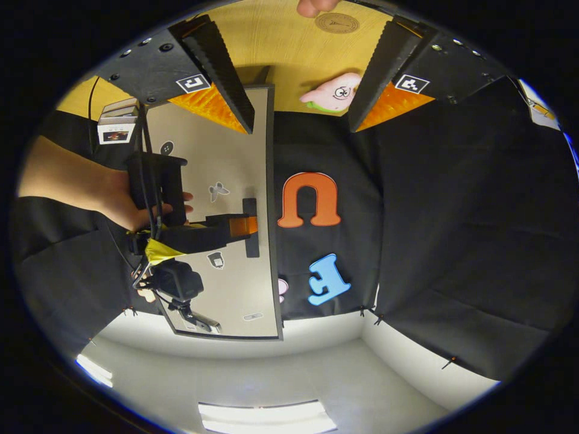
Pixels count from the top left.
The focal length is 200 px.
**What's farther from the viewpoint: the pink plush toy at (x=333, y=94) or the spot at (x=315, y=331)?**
The spot at (x=315, y=331).

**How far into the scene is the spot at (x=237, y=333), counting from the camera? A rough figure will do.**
Approx. 50 centimeters.

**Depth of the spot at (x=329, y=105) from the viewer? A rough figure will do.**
Approx. 53 centimeters.

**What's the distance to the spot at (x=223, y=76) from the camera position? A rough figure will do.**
Approx. 7 centimeters.

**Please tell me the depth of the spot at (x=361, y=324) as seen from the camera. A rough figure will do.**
Approx. 163 centimeters.

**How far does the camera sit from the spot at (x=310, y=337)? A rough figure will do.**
Approx. 153 centimeters.

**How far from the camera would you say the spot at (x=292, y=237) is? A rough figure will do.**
Approx. 94 centimeters.

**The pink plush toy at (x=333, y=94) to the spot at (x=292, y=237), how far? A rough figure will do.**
Approx. 73 centimeters.

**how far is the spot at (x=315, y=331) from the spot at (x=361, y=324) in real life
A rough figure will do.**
Approx. 52 centimeters.

